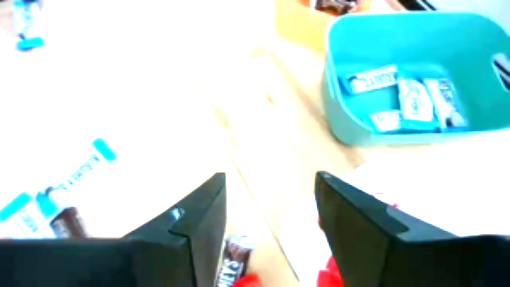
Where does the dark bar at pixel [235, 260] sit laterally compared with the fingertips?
28 mm to the left
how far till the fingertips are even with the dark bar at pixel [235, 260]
103 mm
